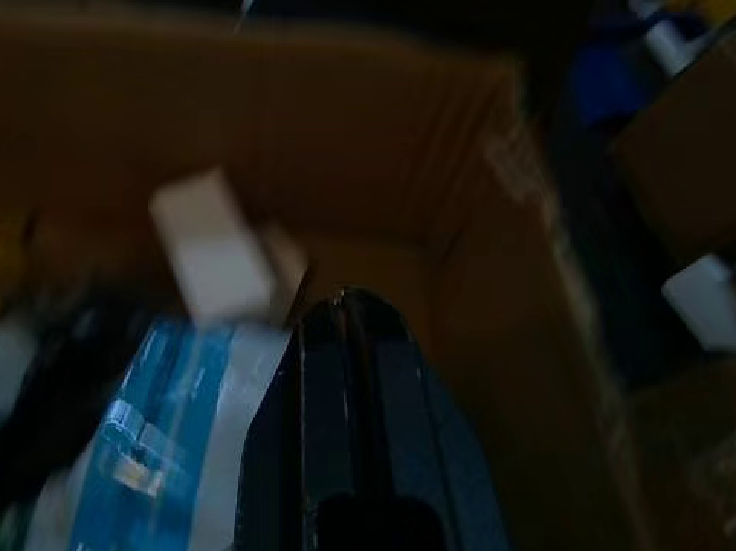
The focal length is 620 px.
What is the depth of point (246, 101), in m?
0.328
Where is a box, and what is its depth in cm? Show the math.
Position in the image: (697, 159)
Edge pixels: (698, 61), (698, 257)
Span in the image = 257 - 61 = 196 px
True span: about 28.4 cm
Distance = focal length * true span / span in the image = 620 * 28.4 / 196 = 89.8 cm
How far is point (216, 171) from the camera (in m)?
0.368
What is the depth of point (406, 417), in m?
0.073
